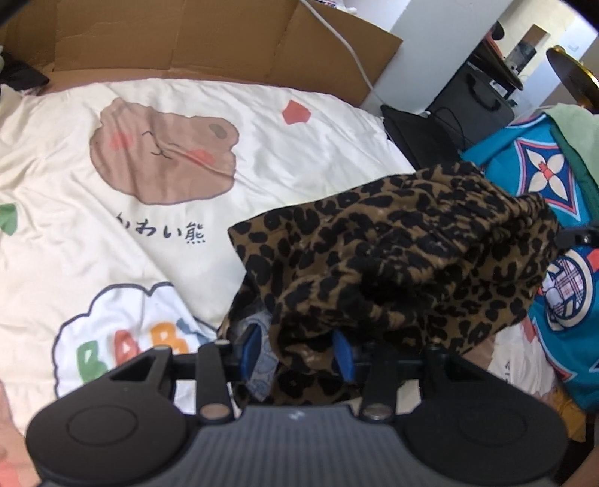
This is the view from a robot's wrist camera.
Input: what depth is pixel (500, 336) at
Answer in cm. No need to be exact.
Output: From where the picture was taken, pixel (500, 336) is about 35 centimetres away.
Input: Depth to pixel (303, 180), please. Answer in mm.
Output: Pixel (303, 180) has a depth from the camera of 345 millimetres.
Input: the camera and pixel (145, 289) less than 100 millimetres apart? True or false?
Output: false
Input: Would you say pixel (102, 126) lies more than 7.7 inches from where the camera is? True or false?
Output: true
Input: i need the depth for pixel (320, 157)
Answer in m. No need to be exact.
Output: Relative to the camera, pixel (320, 157) sits at a depth of 0.39 metres.
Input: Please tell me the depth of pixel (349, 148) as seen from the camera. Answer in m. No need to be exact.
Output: The distance from the camera to pixel (349, 148) is 0.43 metres.
